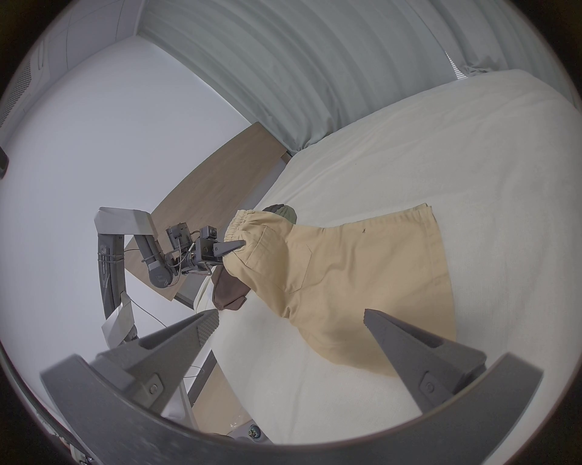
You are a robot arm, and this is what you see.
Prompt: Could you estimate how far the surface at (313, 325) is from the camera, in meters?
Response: That's 0.233m.

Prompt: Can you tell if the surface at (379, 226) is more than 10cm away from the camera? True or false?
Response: true

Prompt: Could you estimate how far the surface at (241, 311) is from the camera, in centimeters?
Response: Roughly 42.0cm from the viewpoint.

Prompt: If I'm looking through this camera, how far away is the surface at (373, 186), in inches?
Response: The depth is 14.5in.

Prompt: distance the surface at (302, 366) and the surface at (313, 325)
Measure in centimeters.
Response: ~7.2cm

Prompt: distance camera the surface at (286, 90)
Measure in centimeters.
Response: Approximately 93.2cm.

